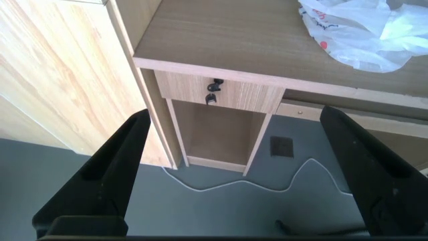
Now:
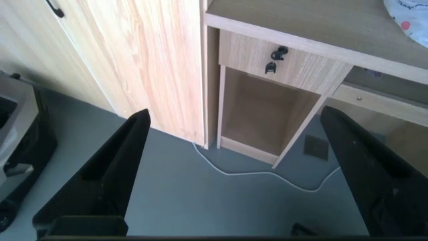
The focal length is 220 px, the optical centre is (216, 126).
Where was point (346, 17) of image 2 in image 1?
[273, 40]
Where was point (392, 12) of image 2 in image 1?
[311, 32]
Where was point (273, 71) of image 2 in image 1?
[214, 100]
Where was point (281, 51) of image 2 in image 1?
[217, 83]
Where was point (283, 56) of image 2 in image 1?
[220, 87]
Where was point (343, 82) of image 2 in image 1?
[282, 101]
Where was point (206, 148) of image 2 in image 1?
[176, 168]
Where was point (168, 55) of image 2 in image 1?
[108, 96]
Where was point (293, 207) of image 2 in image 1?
[268, 210]
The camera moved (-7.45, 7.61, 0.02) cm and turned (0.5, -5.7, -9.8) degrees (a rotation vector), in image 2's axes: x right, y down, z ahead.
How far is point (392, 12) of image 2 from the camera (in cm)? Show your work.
Match in image 1: (311, 32)
Lens distortion: small
Corrected for the turn = (311, 32) rotated by (-0.5, 5.7, 9.8) degrees = (353, 50)
Shift in x = 353 - 392 = -39 px
Pixels from centre = 353 - 216 = 137 px
Depth = (focal length * move right - pixels from centre * move ahead) / shift = (220 * (-7.45) - 137 * 0.02) / (-39) = (-1639 - 2.74) / (-39) = -1641.74 / (-39) = 42.1 cm
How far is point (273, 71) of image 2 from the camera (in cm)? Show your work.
Match in image 1: (214, 100)
Lens distortion: small
Corrected for the turn = (214, 100) rotated by (-0.5, 5.7, 9.8) degrees = (240, 104)
Shift in x = 240 - 273 = -33 px
Pixels from centre = 240 - 216 = 24 px
Depth = (focal length * move right - pixels from centre * move ahead) / shift = (220 * (-7.45) - 24 * 0.02) / (-33) = (-1639 - 0.48) / (-33) = -1639.48 / (-33) = 49.7 cm
